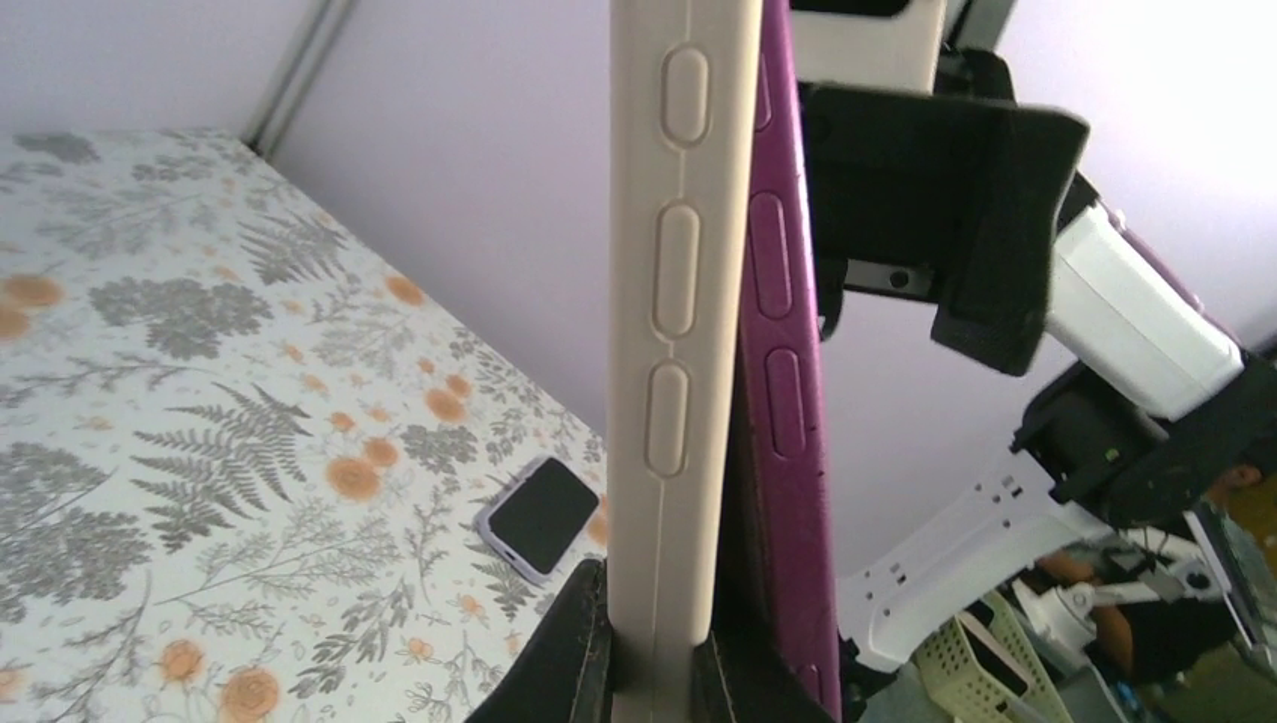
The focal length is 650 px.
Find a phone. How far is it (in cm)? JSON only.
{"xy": [533, 518], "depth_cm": 58.4}
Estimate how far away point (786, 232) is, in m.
0.070
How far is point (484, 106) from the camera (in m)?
0.729
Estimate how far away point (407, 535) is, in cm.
49.2
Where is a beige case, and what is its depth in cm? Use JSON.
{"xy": [684, 41], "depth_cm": 5.0}
